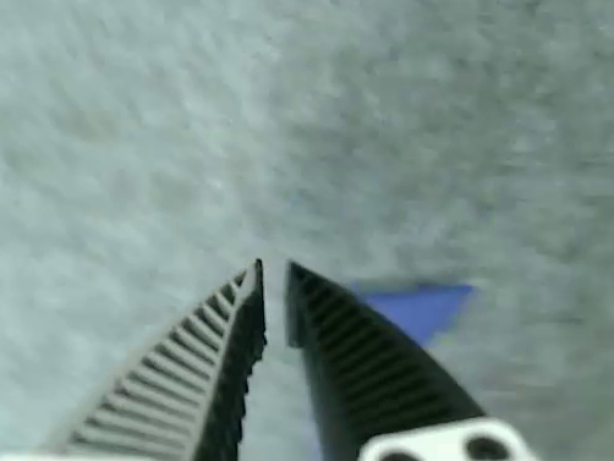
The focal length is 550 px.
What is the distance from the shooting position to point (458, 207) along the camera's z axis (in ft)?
0.560

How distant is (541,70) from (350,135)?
57 mm

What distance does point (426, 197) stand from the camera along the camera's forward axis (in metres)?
0.170

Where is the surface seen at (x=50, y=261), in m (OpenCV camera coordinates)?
(-0.079, 0.009, 0.174)

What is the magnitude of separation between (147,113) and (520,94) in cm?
11.0

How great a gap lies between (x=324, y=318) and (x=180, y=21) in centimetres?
10.0

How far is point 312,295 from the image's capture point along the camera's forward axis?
11.8cm

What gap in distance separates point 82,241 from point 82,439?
0.100 meters

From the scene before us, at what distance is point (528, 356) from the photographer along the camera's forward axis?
18.0 cm

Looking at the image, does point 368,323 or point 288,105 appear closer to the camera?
point 368,323

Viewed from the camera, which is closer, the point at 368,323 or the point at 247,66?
the point at 368,323

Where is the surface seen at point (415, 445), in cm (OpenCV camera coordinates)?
(1.4, 2.8, 7.5)

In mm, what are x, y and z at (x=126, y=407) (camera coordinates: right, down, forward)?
(-28, 27, 87)

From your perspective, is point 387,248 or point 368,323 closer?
point 368,323

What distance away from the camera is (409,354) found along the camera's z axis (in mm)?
98

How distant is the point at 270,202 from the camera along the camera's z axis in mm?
169

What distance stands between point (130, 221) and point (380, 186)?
0.077 meters

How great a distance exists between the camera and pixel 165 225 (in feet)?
0.558

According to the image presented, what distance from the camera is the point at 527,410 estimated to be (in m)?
0.184

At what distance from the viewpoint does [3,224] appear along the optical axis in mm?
174

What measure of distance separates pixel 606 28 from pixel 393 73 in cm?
6.0
